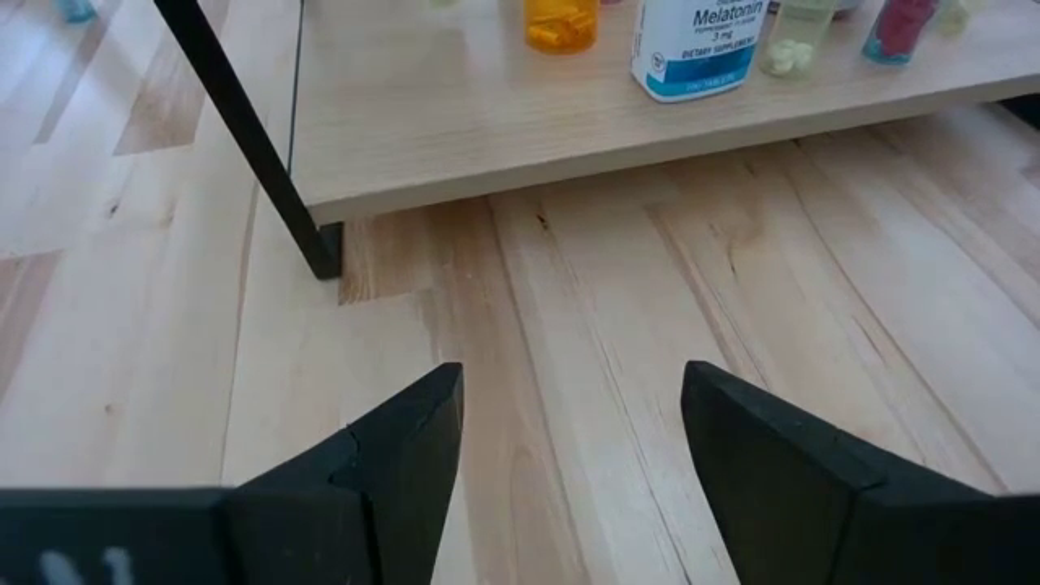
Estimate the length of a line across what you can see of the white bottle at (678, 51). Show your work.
True size ≈ 5.2 cm
Opposite edges: (632, 51), (753, 51)
Apparent size = 753 − 632 = 121 px
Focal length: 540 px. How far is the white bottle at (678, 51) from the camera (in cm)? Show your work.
Distance = focal length × true size / apparent size = 540 × 5.2 / 121 = 23.2 cm
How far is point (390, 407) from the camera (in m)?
0.084
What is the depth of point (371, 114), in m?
0.252
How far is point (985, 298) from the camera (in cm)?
23.1
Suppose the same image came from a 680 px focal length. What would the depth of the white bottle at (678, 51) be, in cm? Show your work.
Distance = focal length × true size / apparent size = 680 × 5.2 / 121 = 29.2 cm
